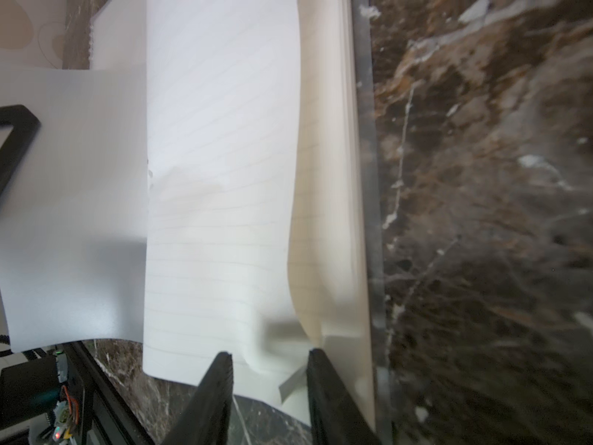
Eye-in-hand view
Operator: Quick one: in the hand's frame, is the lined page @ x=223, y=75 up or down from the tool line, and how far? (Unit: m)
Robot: up 0.093
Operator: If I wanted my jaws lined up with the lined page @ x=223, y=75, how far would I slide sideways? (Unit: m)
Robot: left 0.024
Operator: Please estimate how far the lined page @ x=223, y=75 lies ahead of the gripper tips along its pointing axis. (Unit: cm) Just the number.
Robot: 7.5
